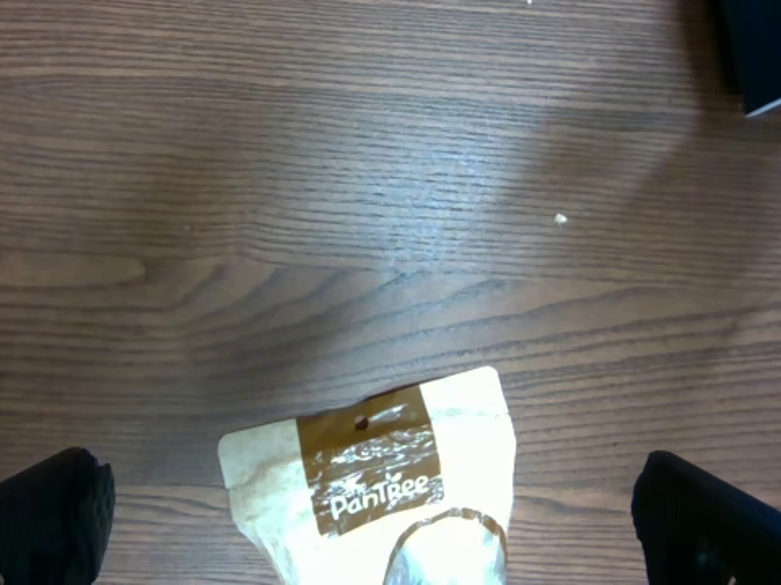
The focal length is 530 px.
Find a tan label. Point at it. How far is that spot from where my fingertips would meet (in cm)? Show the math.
Where the fingertips would meet: pixel (349, 481), depth ≈ 9.5 cm
Tan label: pixel (365, 441), depth ≈ 27.4 cm
Ahead = object depth - fingertip depth = 27.4 - 9.5 = 17.9 cm
Right of the fingertips ≈ 0.6 cm
Down from the fingertips ≈ 4.2 cm
Distance = √(ahead² + right² + down²) = √(17.9² + 0.6² + 4.2²) = 18.4 cm
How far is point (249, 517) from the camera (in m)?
0.270
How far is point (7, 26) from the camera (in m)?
0.246
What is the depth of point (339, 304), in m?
0.278
